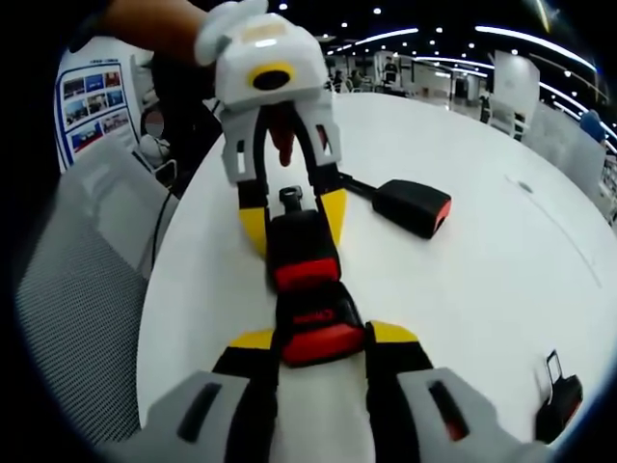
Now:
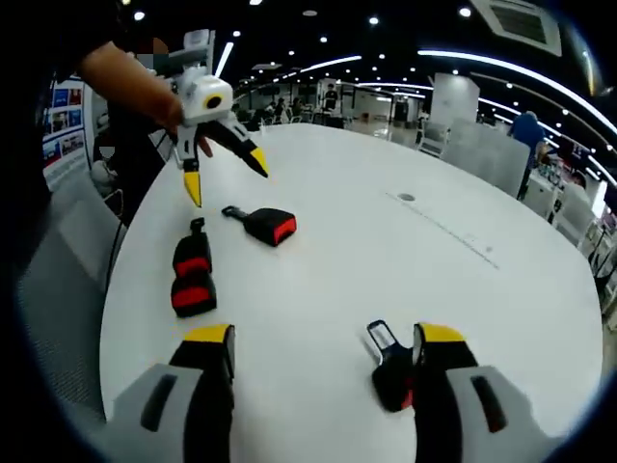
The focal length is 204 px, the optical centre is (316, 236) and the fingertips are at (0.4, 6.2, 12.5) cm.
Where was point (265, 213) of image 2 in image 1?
[407, 189]
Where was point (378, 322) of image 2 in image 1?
[553, 353]
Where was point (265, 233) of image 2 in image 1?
[419, 219]
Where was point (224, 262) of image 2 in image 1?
[351, 254]
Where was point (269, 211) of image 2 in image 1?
[411, 186]
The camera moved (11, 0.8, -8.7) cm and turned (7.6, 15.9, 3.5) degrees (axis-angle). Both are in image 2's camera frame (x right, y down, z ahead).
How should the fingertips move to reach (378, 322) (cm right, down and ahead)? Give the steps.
Same point in image 1: (553, 353)
Lens distortion: too large to triangulate
Depth by eye ~ 17.2 cm
Right of the camera ~ 5.8 cm
Down from the camera ~ 8.0 cm
Offset = (right, down, depth) - fingertips = (5.8, 8.0, 17.2) - (0.4, 6.2, 12.5) = (5.4, 1.8, 4.7) cm
Would the fingertips close on that exact spot? no
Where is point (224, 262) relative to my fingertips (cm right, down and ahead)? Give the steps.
Same point in image 1: (351, 254)
Lens distortion: too large to triangulate
Depth by eye ~ 24.8 cm
Right of the camera ~ -12.1 cm
Down from the camera ~ 3.5 cm
Offset = (right, down, depth) - fingertips = (-12.1, 3.5, 24.8) - (0.4, 6.2, 12.5) = (-12.5, -2.7, 12.3) cm
Would the fingertips close on that exact spot? no
